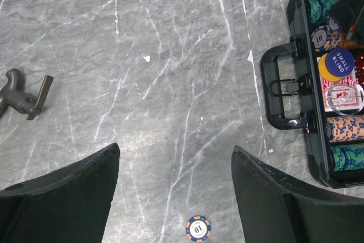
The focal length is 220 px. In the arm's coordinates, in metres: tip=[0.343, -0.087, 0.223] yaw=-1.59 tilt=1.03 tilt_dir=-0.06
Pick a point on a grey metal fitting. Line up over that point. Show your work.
Grey metal fitting: at (13, 98)
Spot straight below the gripper: (172, 151)
Offset right in the picture ≈ -0.240 m
Offset up in the picture ≈ 0.074 m
Picture right, in the arm's axes = (cos(yaw), sin(yaw)) = (cos(-1.59), sin(-1.59)) = (-0.019, -1.000)
Picture up, in the arm's axes = (-sin(yaw), cos(yaw)) = (1.000, -0.019)
Move = offset right * picture right + offset up * picture up = -0.240 * (-0.019, -1.000) + 0.074 * (1.000, -0.019) = (0.079, 0.239) m
Target = tip + move = (0.343, -0.087) + (0.079, 0.239) = (0.422, 0.152) m
Length of the move = sqrt(0.079^2 + 0.239^2) = 0.252 m
Lined up already (within 0.02 m)? 0.252 >= 0.02, so no
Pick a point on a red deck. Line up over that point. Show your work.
Red deck: at (342, 94)
Spot straight below the gripper: (172, 151)
Offset right in the picture ≈ 0.271 m
Offset up in the picture ≈ 0.094 m
Picture right, in the arm's axes = (cos(yaw), sin(yaw)) = (cos(-1.59), sin(-1.59)) = (-0.019, -1.000)
Picture up, in the arm's axes = (-sin(yaw), cos(yaw)) = (1.000, -0.019)
Move = offset right * picture right + offset up * picture up = 0.271 * (-0.019, -1.000) + 0.094 * (1.000, -0.019) = (0.089, -0.273) m
Target = tip + move = (0.343, -0.087) + (0.089, -0.273) = (0.432, -0.360) m
Length of the move = sqrt(0.089^2 + (-0.273)^2) = 0.287 m
Lined up already (within 0.02 m)? 0.287 >= 0.02, so no
